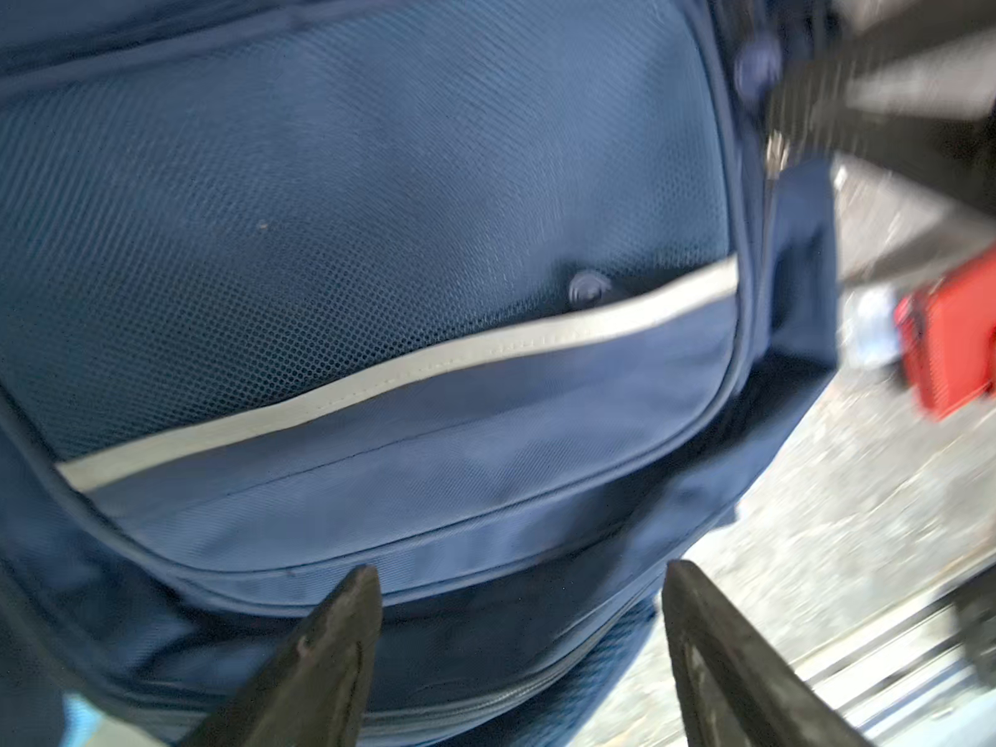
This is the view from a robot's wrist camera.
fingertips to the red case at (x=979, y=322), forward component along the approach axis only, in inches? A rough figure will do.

About 6 in.

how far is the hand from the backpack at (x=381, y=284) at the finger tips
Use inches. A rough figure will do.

About 4 in.

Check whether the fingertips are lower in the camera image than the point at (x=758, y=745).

No.

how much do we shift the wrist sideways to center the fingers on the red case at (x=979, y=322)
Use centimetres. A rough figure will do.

25 cm to the right.

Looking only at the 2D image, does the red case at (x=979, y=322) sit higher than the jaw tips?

Yes.

